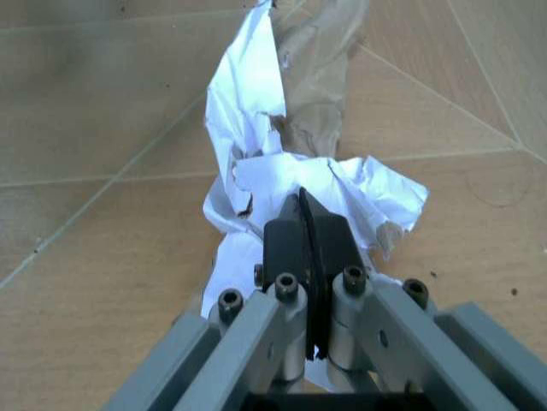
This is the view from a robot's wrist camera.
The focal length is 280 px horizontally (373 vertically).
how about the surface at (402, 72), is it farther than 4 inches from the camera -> yes
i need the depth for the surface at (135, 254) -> about 6.6 inches
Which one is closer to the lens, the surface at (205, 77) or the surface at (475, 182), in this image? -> the surface at (475, 182)
